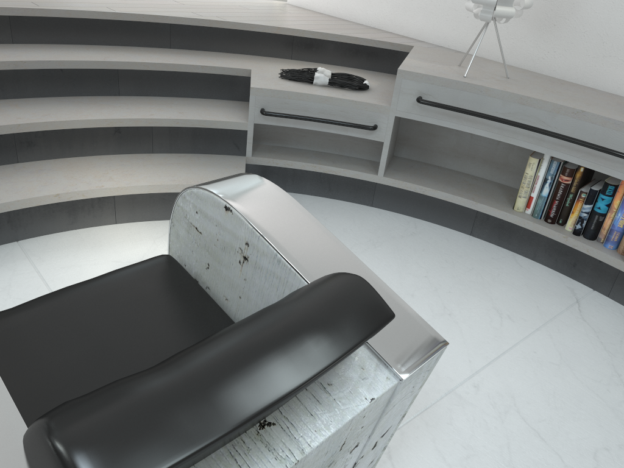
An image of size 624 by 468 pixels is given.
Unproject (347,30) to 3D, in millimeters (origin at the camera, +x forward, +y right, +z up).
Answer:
(3228, 209, 1121)

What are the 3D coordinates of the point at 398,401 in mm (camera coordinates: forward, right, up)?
(1001, 160, -340)

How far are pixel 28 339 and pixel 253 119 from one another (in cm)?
171

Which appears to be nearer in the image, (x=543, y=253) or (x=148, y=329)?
(x=148, y=329)

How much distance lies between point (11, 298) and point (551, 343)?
186cm

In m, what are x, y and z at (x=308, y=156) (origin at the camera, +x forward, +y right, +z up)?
(2.76, -0.02, 0.31)

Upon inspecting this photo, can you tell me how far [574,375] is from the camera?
1.79 metres

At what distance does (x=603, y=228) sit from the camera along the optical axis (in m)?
2.26

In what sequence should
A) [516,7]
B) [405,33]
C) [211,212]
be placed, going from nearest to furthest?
[211,212] → [516,7] → [405,33]

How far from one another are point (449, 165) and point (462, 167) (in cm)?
7

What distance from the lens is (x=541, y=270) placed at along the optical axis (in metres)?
2.36

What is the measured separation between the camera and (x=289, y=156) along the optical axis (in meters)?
2.74

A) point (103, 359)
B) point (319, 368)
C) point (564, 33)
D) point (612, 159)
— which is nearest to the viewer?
point (319, 368)

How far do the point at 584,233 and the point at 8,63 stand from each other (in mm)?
2637

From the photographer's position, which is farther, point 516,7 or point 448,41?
point 448,41

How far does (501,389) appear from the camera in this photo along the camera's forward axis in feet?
5.53

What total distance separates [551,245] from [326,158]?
1.14 meters

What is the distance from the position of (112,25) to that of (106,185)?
1123mm

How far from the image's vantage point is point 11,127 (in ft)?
7.30

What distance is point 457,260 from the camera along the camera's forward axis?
2.36 metres

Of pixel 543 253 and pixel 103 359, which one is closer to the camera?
pixel 103 359

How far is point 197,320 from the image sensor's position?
1191 millimetres

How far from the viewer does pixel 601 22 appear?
2.45 metres
